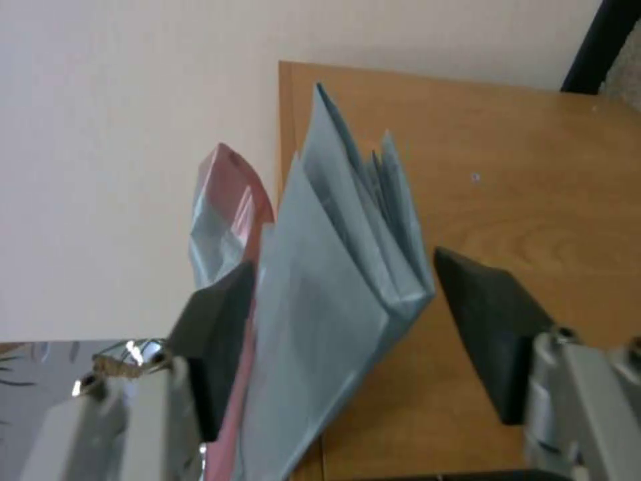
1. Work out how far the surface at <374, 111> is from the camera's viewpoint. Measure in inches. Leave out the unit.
13.3
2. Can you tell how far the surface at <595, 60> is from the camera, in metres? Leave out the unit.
0.443
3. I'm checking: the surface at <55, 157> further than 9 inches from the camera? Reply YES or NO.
YES
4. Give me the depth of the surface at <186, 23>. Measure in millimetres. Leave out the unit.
389
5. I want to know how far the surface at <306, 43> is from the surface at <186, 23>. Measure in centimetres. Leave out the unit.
14.5
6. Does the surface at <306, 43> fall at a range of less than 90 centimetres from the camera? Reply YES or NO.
YES
